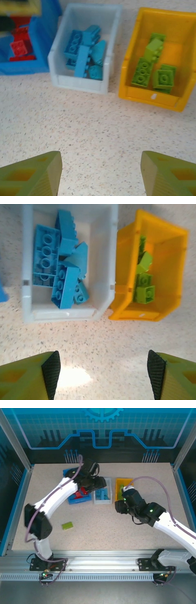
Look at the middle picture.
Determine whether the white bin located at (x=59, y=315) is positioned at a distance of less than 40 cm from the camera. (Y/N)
Y.
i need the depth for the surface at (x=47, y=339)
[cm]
I'd say 27.2 cm.
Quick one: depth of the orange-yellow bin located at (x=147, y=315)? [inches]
The camera is 12.1 in from the orange-yellow bin located at (x=147, y=315).
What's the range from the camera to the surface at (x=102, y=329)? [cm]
Its depth is about 31.5 cm.
